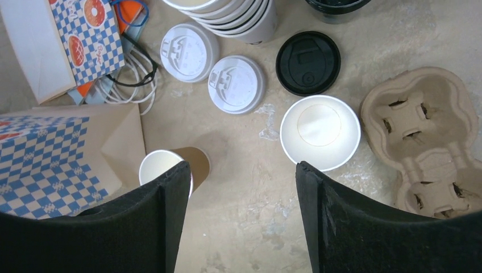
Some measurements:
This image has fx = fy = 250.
Q: Which way should a wrist camera swing, left or right, to re-center its view from the black lid @ (x=308, y=60) to the brown cup carrier @ (x=420, y=122)?
1: right
2: left
A: 1
Q: To crop this photo so the brown cup carrier @ (x=420, y=122) is cut out but the black lid @ (x=308, y=60) stays in, which side should be trimmed: right or left?
1: left
2: right
A: 2
